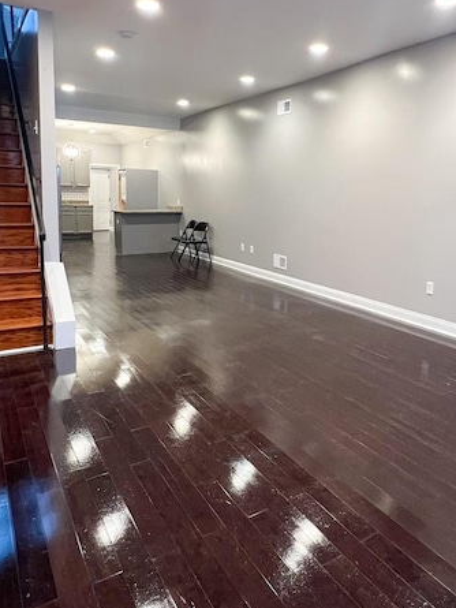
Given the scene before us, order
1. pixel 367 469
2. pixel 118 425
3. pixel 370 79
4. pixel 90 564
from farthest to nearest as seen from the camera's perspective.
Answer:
pixel 370 79 > pixel 118 425 > pixel 367 469 > pixel 90 564

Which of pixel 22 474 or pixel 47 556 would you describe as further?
pixel 22 474

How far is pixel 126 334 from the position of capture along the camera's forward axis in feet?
14.6

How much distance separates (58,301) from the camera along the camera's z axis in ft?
13.2

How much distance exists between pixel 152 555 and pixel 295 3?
3640mm

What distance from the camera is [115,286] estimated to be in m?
6.49

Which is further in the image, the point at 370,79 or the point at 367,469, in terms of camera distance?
the point at 370,79

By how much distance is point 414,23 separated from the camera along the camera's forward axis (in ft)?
11.2

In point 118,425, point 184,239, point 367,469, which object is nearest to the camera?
point 367,469

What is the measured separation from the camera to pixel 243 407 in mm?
2930

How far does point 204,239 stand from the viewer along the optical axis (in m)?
8.52

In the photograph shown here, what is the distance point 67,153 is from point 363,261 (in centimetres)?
870

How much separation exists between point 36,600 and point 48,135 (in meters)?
3.43

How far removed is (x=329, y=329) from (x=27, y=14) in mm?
4534

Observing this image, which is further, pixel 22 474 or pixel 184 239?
pixel 184 239

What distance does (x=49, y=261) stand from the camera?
14.0 feet

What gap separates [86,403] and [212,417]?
813 mm

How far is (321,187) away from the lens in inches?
217

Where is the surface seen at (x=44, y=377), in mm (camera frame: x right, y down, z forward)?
(-1230, 474, 3506)

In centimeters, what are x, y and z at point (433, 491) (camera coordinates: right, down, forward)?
(96, 85, 205)

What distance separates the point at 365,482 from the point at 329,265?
3.76 m

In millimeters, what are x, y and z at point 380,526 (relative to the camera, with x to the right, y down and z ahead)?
(637, 889, 1874)

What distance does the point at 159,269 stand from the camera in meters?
7.66
